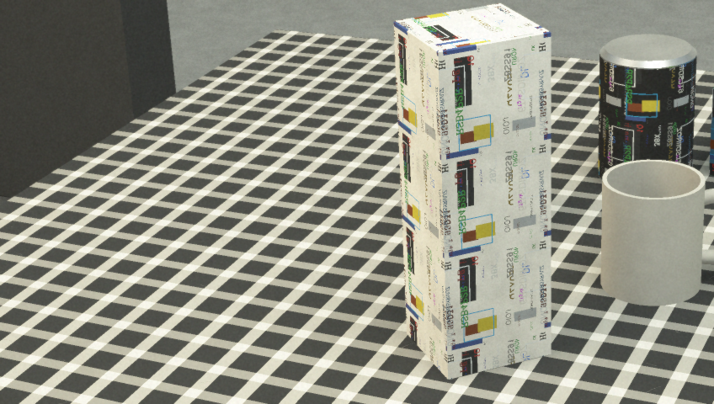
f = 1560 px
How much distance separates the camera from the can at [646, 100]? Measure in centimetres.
118.3
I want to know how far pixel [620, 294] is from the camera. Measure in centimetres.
105.9
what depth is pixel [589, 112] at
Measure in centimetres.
138.8
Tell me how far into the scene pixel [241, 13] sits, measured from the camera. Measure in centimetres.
425.5
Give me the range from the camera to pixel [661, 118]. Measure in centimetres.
118.9
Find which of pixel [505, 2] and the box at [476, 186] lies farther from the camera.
pixel [505, 2]
